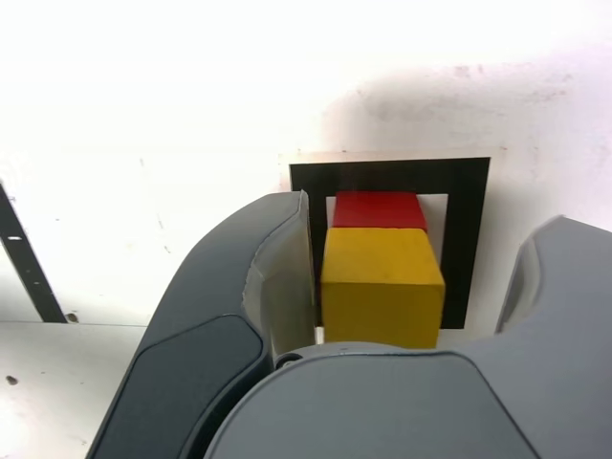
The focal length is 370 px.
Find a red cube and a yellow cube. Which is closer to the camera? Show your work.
Red cube: pixel (379, 210), depth: about 17.0 cm
Yellow cube: pixel (383, 282), depth: about 12.4 cm
Depths: 12.4 < 17.0
Closer: yellow cube
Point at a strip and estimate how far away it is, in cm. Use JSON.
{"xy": [25, 254], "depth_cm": 23.8}
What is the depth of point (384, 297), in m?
0.125
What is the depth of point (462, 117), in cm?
16.9
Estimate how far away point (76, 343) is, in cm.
27.1
